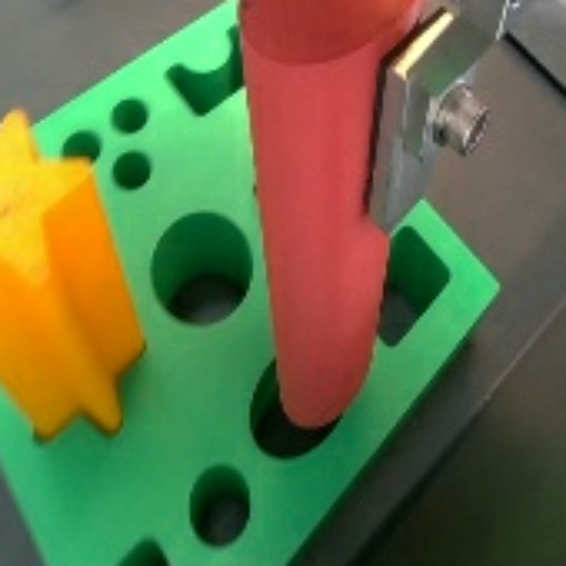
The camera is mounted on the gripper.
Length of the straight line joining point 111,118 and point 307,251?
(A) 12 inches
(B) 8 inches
(B)
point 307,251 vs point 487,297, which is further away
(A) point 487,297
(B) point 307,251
(A)
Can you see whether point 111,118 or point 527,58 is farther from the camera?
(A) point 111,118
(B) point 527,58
(B)
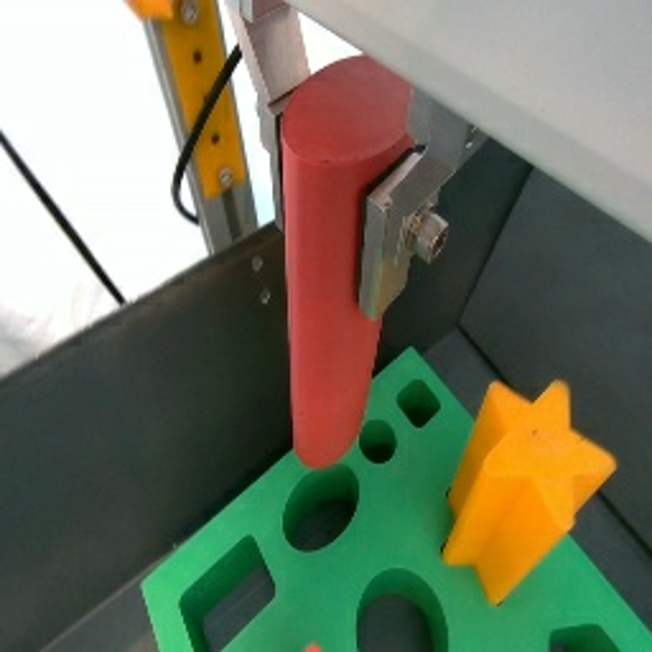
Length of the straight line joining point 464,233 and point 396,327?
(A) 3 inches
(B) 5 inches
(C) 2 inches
(A)
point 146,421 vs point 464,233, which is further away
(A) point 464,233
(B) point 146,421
(A)
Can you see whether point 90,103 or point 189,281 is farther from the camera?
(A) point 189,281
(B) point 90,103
(B)
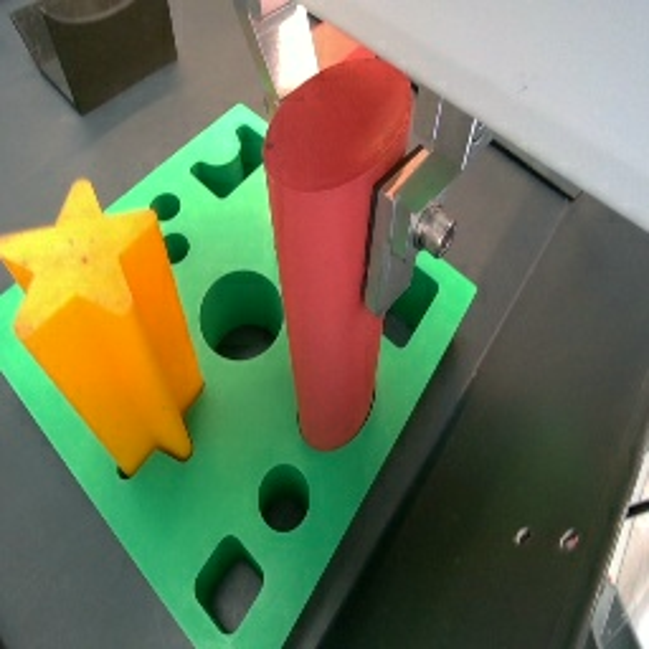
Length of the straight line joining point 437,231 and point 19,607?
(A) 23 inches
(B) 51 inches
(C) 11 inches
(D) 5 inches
(C)
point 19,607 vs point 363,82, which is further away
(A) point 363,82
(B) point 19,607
(B)
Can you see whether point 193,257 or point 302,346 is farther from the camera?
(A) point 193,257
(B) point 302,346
(A)
